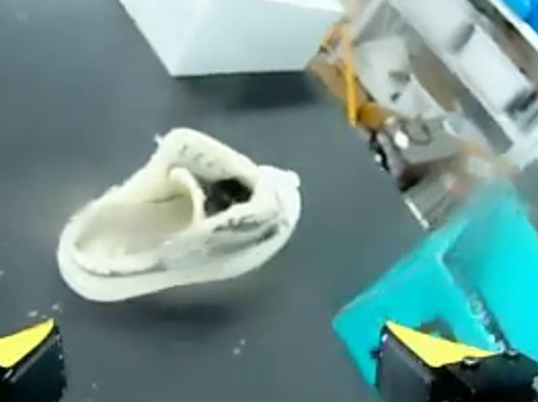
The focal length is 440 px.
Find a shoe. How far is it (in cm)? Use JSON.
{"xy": [204, 216], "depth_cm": 34.7}
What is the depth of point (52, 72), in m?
0.481
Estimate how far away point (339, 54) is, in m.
2.513
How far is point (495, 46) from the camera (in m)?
1.788
